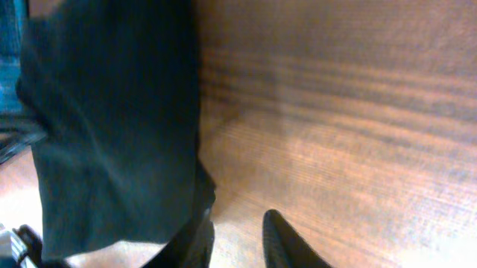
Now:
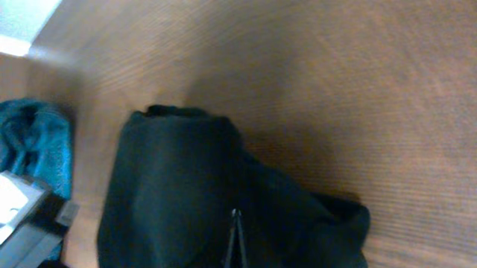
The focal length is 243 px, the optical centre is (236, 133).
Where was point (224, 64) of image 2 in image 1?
out of view
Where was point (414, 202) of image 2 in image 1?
[349, 29]
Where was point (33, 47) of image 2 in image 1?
out of view
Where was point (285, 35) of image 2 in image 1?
out of view
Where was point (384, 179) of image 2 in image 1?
[332, 12]
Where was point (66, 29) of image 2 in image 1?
out of view
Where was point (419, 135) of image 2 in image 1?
out of view
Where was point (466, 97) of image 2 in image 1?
out of view
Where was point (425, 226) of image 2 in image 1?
[352, 48]
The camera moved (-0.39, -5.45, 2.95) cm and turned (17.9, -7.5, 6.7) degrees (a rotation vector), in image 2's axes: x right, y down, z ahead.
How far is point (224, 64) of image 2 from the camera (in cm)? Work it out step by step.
In image 1: out of view, so can't triangulate
Depth by eye ≈ 19.1 cm
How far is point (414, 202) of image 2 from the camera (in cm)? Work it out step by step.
In image 1: (349, 29)
Lens distortion: small
Without the rotation = (349, 29) rotated by (-17.9, 7.5, -6.7) degrees = (370, 93)
Parallax in y = 93 − 202 = -109 px
Pixels from centre = 93 − 133 = -40 px
Depth = (focal length × move down − pixels from centre × move ahead) ÷ parallax = (243 × (-5.45) − (-40) × 2.95) ÷ (-109) = (-1324.35 − (-118)) ÷ (-109) = -1206.35 ÷ (-109) = 11.1 cm
